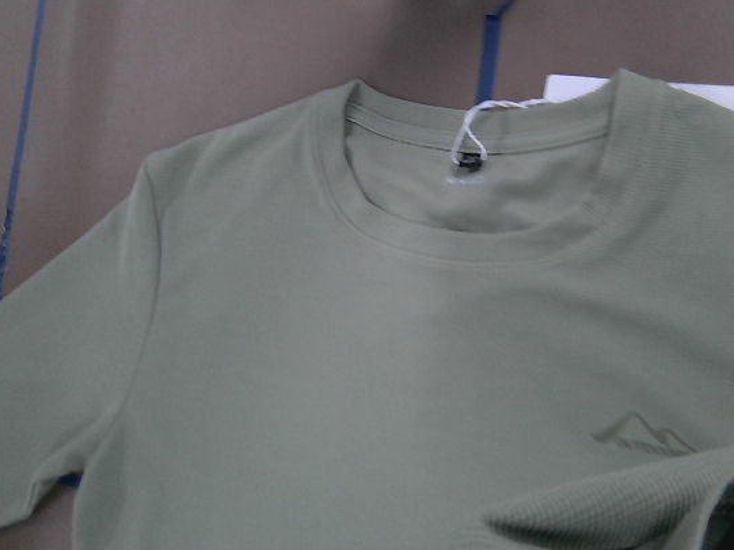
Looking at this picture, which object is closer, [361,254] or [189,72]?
[361,254]

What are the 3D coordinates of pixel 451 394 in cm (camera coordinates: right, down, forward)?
(4.9, 7.0, 36.4)

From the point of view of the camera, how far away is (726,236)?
0.318m

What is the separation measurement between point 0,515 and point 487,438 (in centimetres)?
40.0

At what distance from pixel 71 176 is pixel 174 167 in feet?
0.343

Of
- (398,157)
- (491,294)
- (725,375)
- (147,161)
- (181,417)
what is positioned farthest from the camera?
(147,161)

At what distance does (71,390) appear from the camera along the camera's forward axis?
485 millimetres

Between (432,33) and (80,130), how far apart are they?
0.297 metres

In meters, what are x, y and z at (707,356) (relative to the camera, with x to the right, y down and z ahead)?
(0.172, 0.042, 0.314)

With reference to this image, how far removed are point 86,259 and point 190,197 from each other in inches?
4.21

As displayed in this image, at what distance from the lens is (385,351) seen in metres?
0.383

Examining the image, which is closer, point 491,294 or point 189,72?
point 491,294

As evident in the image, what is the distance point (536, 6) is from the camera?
369 millimetres

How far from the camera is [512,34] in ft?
1.225

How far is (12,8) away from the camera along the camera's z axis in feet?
1.831

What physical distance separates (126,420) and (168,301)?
9.3 cm

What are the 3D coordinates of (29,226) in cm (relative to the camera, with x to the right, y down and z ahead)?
(-27.9, -4.0, 52.2)

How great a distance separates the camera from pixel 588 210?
34.7 centimetres

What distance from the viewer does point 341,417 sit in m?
0.390

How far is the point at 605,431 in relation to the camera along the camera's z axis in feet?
1.083

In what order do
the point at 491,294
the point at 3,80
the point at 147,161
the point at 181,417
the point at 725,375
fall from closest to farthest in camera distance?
the point at 725,375, the point at 491,294, the point at 181,417, the point at 147,161, the point at 3,80

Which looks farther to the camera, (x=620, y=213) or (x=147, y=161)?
(x=147, y=161)

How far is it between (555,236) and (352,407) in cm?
15.9
